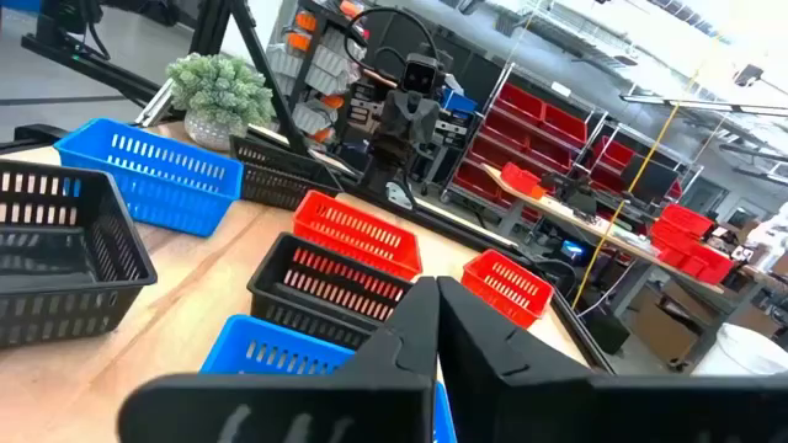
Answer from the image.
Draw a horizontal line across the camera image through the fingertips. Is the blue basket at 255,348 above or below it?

below

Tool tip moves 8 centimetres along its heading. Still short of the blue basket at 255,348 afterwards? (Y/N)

Y

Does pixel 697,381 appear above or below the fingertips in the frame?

below

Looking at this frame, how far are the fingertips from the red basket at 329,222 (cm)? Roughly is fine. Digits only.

42

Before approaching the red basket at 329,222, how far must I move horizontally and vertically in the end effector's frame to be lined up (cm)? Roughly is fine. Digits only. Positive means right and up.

[-10, -12]

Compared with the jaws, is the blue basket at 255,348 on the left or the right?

left

